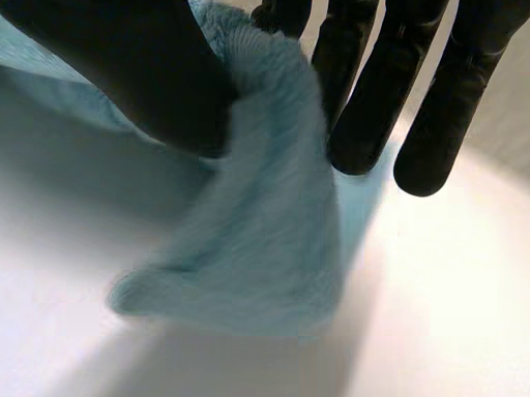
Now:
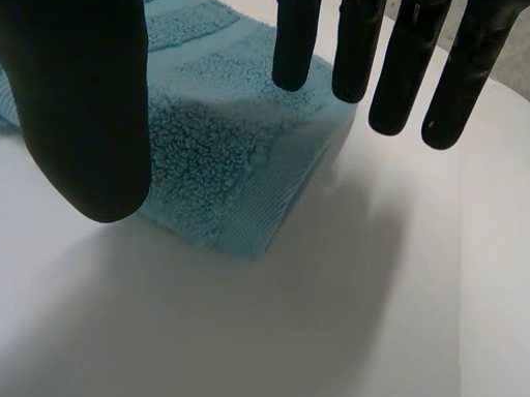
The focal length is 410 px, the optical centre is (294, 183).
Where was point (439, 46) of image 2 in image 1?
[460, 155]
